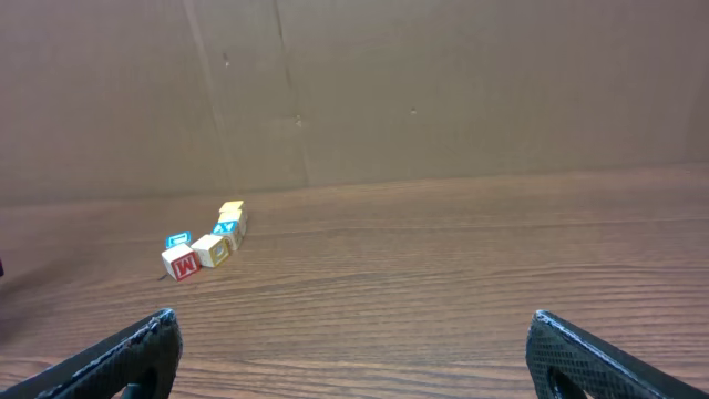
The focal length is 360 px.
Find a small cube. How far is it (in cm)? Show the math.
Location: (181, 259)
Opposite edges: (174, 246), (188, 275)
Size in pixels = sqrt((188 - 174)^2 + (275 - 246)^2) = 32 px
Physical size ≈ 4.0 cm
Distance = focal length * physical size / size in pixels = 360 * 4.0 / 32 = 45.0 cm
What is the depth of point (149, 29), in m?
0.572
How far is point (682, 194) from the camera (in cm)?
47.5
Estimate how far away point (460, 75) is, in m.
0.542
